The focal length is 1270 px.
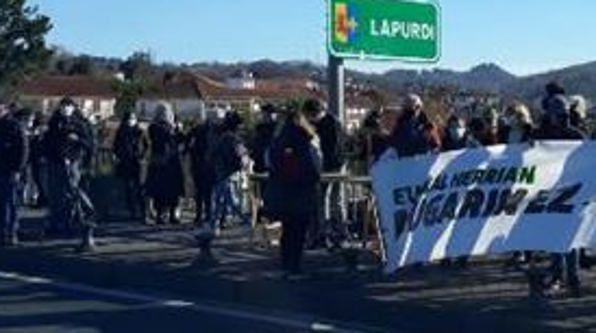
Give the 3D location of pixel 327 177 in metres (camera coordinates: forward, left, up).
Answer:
(14.50, -0.34, -0.12)

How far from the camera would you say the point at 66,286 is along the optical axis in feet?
45.2

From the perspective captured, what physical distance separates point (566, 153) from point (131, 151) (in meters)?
9.37

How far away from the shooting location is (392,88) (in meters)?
33.5

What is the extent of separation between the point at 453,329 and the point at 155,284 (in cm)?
418

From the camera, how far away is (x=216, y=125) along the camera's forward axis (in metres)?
17.6

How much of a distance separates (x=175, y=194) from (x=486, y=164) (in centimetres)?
823

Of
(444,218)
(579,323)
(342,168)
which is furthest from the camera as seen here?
(342,168)

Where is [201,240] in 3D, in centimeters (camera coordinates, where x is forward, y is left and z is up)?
(1425, 106, -81)

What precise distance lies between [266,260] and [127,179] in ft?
20.5

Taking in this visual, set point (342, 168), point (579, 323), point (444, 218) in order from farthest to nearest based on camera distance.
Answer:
point (342, 168) > point (444, 218) > point (579, 323)

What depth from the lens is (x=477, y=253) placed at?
11.5 meters

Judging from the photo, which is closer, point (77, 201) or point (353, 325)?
point (353, 325)

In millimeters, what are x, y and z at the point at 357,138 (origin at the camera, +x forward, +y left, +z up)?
(17551, -826, 390)

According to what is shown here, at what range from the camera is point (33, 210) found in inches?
872

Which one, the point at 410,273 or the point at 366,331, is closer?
the point at 366,331

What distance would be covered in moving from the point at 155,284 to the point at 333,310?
8.83 ft

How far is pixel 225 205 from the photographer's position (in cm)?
1703

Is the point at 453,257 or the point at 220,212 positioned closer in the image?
the point at 453,257

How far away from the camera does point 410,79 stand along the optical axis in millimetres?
25463

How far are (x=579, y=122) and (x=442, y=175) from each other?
4.99 feet

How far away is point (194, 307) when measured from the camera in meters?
12.2

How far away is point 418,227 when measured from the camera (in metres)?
11.8
